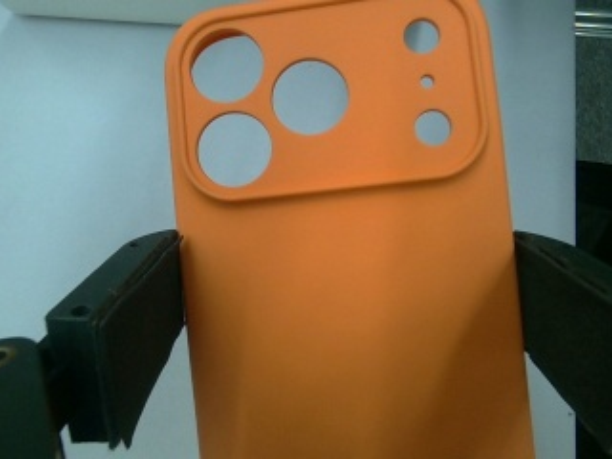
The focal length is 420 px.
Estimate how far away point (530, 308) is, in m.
0.080
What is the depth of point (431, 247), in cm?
8.4
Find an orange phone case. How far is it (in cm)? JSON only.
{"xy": [356, 339], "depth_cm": 8.5}
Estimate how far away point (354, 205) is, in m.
0.084
